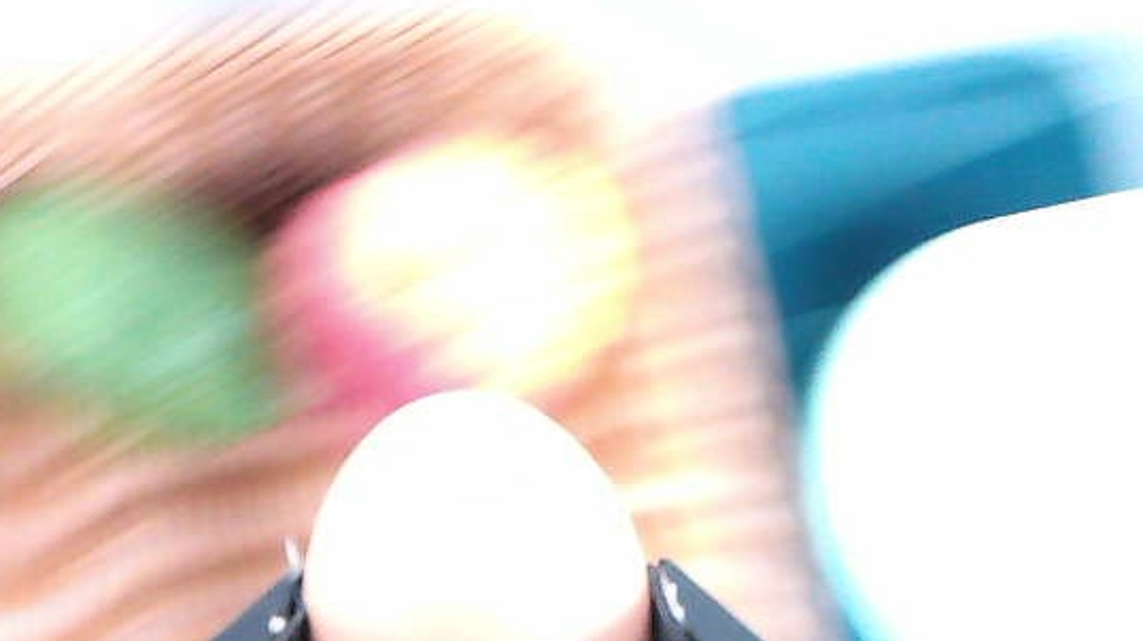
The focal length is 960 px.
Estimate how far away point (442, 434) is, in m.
0.111
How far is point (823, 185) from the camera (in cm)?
29.9
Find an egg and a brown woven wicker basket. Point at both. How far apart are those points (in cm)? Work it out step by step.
Egg: pixel (474, 578), depth ≈ 10.2 cm
Brown woven wicker basket: pixel (60, 565), depth ≈ 23.5 cm
Gap across the image ≈ 10.6 cm
Depth gap = 23.5 − 10.2 = 13.3 cm
Total distance = √(gap across the image² + depth gap²) = √(10.6² + 13.3²) = 17.0 cm
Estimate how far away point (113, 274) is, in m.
0.211
